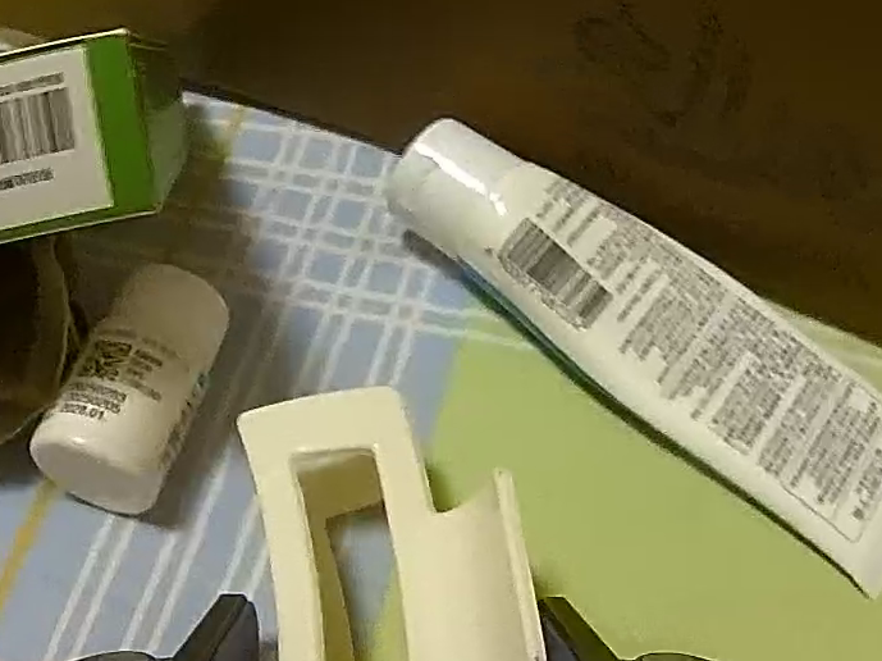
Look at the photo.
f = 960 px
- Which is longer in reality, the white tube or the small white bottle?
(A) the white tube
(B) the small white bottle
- A
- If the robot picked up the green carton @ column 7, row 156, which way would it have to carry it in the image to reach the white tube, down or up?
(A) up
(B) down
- B
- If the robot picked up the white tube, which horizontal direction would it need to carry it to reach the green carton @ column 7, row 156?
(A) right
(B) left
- B
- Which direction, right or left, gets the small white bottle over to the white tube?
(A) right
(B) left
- A
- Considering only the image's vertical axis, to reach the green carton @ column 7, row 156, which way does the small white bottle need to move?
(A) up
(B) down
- A
